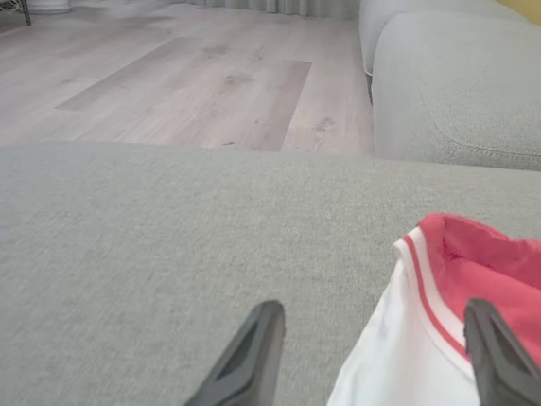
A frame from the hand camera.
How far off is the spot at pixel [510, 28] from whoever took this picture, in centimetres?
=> 110.1 centimetres
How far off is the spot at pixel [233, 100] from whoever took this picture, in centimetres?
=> 175.5 centimetres
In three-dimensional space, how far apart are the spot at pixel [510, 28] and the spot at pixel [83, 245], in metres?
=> 1.162 metres
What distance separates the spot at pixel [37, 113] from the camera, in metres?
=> 1.608 metres
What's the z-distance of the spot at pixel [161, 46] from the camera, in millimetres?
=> 2437 millimetres
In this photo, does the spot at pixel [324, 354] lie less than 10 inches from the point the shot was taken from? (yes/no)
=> yes
